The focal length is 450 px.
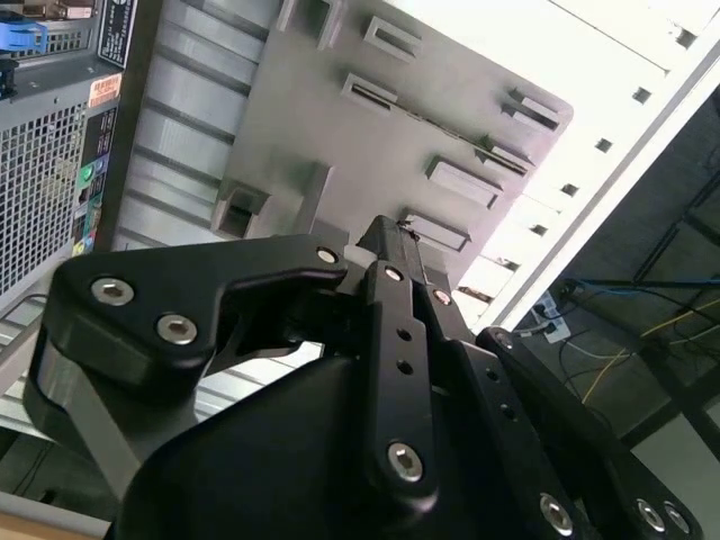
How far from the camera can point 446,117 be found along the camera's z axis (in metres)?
0.32

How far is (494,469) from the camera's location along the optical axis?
7.2 centimetres

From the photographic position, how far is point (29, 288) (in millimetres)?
306

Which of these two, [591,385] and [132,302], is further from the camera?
[591,385]

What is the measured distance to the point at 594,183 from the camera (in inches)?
13.74

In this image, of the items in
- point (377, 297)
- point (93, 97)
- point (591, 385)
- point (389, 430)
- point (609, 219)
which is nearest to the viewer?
point (389, 430)

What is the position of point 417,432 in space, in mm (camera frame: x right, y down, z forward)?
(9, 26, 70)

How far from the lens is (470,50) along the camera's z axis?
0.976 feet

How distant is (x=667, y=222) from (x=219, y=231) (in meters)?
1.30

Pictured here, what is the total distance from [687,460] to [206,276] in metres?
1.93

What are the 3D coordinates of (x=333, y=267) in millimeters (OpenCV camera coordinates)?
(-6, 0, 111)

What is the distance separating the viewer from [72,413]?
0.07 metres

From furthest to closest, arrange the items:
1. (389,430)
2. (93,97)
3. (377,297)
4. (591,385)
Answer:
(591,385)
(93,97)
(377,297)
(389,430)

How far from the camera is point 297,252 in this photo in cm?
10.8

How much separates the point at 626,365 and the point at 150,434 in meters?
1.74

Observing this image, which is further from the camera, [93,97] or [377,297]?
[93,97]

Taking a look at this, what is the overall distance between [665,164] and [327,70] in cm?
117.3

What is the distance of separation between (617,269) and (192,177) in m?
1.29

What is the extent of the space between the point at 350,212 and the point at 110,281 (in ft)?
0.96

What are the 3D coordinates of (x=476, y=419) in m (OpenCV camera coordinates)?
(0.022, 0.028, 0.082)

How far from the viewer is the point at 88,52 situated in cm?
28.4

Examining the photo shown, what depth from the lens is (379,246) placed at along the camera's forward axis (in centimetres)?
14.4
